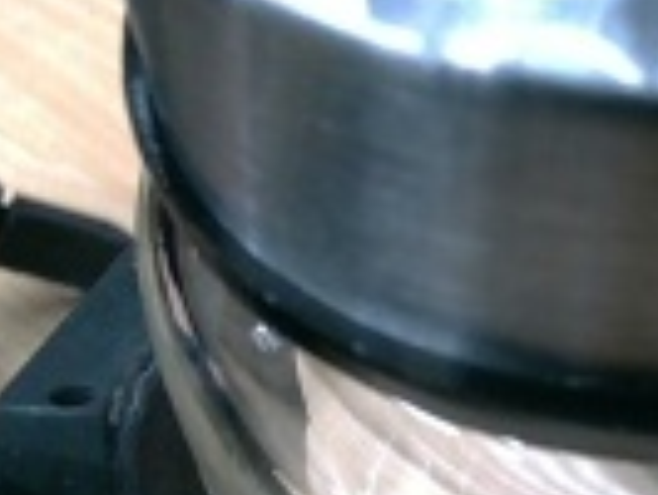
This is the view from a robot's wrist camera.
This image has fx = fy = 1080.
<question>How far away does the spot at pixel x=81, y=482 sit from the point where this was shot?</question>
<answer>Roughly 7.3 cm.</answer>
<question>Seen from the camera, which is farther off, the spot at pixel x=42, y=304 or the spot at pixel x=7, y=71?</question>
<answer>The spot at pixel x=7, y=71, by depth.</answer>
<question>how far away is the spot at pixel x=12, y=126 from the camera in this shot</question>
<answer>44.5 cm, roughly.</answer>
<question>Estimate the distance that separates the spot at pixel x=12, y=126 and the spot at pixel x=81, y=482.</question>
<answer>approx 39.3 cm</answer>
